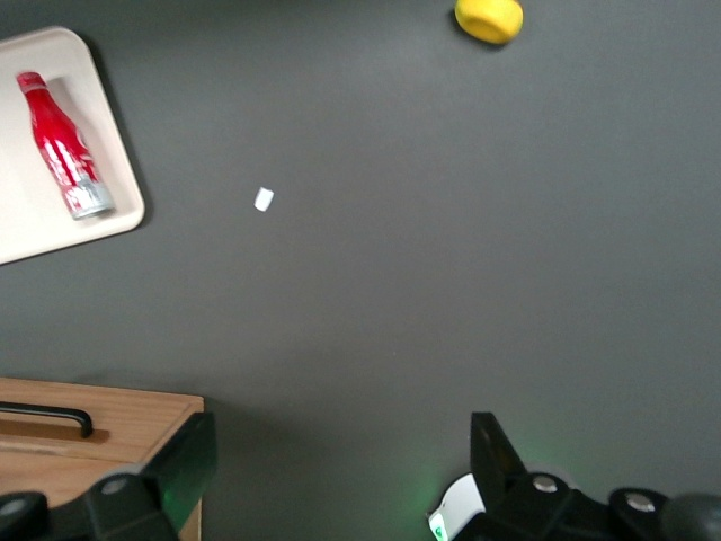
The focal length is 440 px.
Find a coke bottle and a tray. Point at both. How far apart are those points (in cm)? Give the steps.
Coke bottle: at (67, 148), depth ~ 56.0 cm
Tray: at (29, 220), depth ~ 61.3 cm
Offset in the image plane ~ 12.6 cm
Depth offset = 61.3 - 56.0 = 5.3 cm
Straight-line distance = sqrt(offset in the image plane**2 + depth offset**2) = sqrt(12.6**2 + 5.3**2) = 13.7 cm
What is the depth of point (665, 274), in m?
0.63
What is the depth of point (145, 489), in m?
0.10
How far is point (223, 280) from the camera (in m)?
0.63
